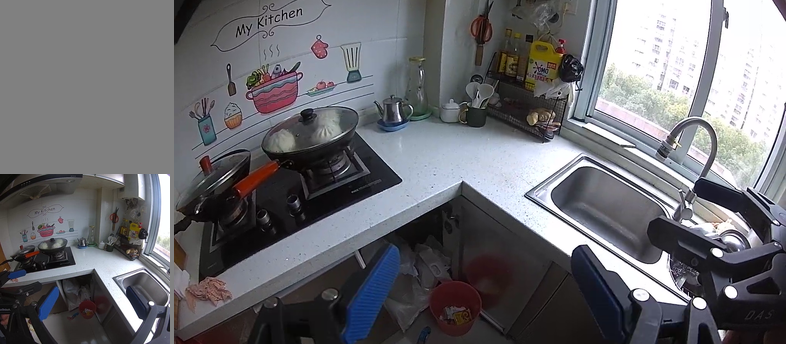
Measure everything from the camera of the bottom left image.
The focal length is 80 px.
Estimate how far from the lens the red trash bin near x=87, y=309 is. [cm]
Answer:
About 92.6 cm from the camera.
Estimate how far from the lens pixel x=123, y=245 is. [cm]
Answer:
About 89.1 cm from the camera.
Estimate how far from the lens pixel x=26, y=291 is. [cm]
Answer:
About 9.5 cm from the camera.
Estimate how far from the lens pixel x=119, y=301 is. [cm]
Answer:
About 37.4 cm from the camera.
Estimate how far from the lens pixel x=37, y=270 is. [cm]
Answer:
About 62.4 cm from the camera.
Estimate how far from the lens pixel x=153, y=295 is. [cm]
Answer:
About 45.9 cm from the camera.
